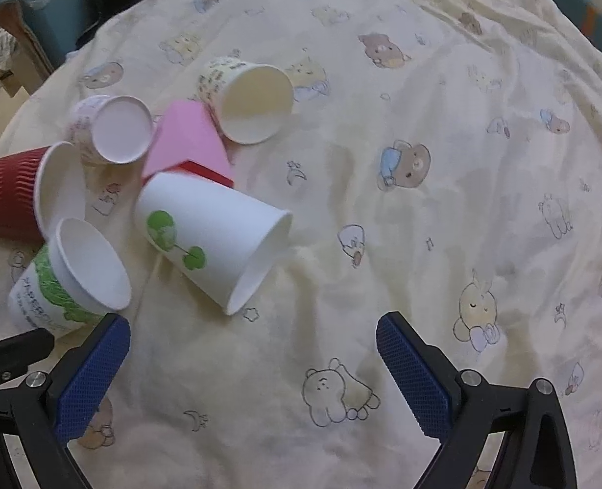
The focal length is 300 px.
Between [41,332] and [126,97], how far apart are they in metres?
0.173

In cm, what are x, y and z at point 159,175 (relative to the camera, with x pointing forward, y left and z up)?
(16.4, 8.4, 4.2)

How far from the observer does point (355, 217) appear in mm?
221

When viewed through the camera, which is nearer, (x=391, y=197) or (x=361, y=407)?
(x=361, y=407)

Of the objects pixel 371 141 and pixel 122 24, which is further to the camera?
pixel 122 24

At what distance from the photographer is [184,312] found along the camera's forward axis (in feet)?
0.626

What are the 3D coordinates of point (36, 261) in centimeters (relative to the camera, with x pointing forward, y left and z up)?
(13.7, 16.6, -1.3)

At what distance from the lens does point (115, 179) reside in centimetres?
22.9

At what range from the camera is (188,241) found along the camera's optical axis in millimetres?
152

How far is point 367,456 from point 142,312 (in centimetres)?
18.5

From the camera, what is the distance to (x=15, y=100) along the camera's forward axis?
1.117 m

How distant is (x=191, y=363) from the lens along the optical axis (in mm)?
178

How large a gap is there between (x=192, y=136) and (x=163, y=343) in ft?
0.472

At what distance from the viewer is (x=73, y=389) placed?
5.9cm

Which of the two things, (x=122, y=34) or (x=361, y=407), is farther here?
(x=122, y=34)

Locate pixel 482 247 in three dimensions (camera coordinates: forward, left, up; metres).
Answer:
(0.209, -0.145, -0.004)

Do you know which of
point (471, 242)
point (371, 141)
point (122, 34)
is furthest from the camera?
point (122, 34)

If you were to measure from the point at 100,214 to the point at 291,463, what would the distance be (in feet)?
0.804

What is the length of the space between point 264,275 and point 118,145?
145mm

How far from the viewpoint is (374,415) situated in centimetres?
17.0

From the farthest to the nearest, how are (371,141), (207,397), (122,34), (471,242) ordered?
(122,34)
(371,141)
(471,242)
(207,397)

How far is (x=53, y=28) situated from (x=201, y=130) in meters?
0.387

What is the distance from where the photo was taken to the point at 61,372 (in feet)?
0.202
